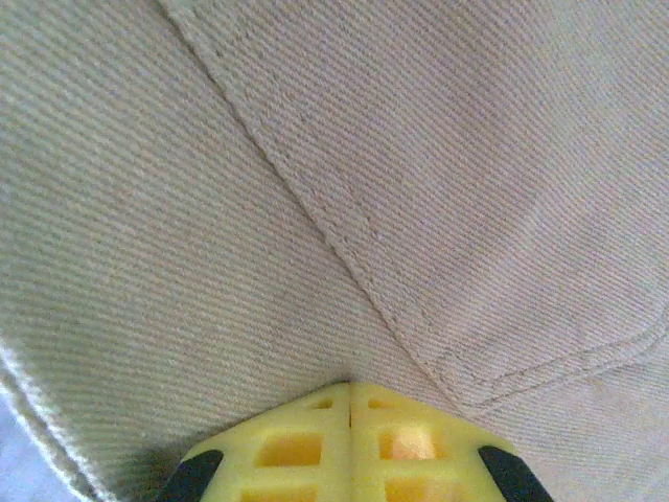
Is point (451, 367) less than 20 centimeters away from where the picture was taken? Answer yes or no.
yes
If I'm looking through this camera, how far away is point (458, 129) (centimetres)?
7.5 centimeters
How far is point (458, 129) to point (451, 367) (centimetres)?
4.8 centimeters
Which sits closer to the camera, point (227, 238) or point (545, 256), in this frame?
point (227, 238)
How much extra depth does point (535, 319) have over point (240, 84) (centimetres)?
2.9 centimeters
